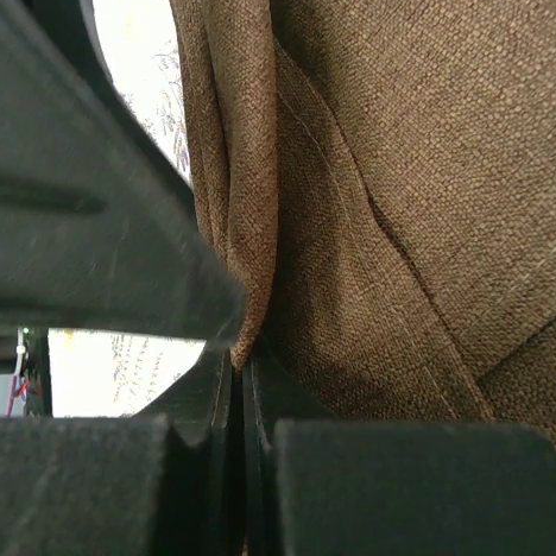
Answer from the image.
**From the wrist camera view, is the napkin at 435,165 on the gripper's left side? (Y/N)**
N

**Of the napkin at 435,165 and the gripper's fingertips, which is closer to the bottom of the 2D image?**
the gripper's fingertips

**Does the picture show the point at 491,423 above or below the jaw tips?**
below

